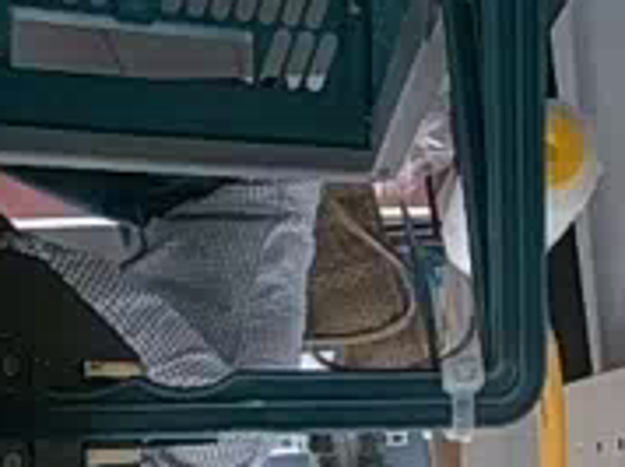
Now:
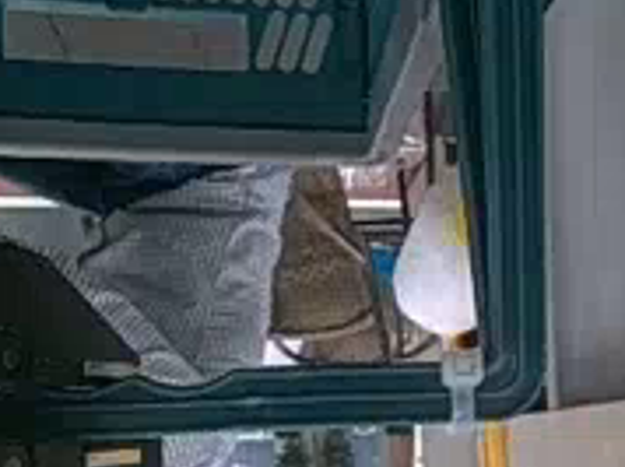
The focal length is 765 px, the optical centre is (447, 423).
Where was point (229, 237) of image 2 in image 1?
[264, 240]
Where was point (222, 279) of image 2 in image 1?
[258, 282]
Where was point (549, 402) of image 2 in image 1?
[594, 369]
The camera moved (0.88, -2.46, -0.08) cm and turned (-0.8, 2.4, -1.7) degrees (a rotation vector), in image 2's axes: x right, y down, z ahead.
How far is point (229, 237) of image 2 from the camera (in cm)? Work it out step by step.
Same point in image 1: (264, 240)
Lens distortion: small
Corrected for the turn = (264, 240) rotated by (0.8, -2.4, 1.7) degrees = (235, 221)
Parallax in y = 221 - 237 = -16 px
Pixels from centre = 221 - 423 = -202 px
Depth = (focal length · move down - pixels from centre · move ahead) / parallax = (765 · (-2.46) - (-202) · (-0.08)) / (-16) = (-1881.9 - 16.16) / (-16) = -1898.06 / (-16) = 118.6 cm
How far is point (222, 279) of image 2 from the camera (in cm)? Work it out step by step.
Same point in image 1: (258, 282)
Lens distortion: small
Corrected for the turn = (258, 282) rotated by (0.8, -2.4, 1.7) degrees = (228, 263)
Parallax in y = 263 - 279 = -16 px
Pixels from centre = 263 - 423 = -160 px
Depth = (focal length · move down - pixels from centre · move ahead) / parallax = (765 · (-2.46) - (-160) · (-0.08)) / (-16) = (-1881.9 - 12.8) / (-16) = -1894.7 / (-16) = 118.4 cm
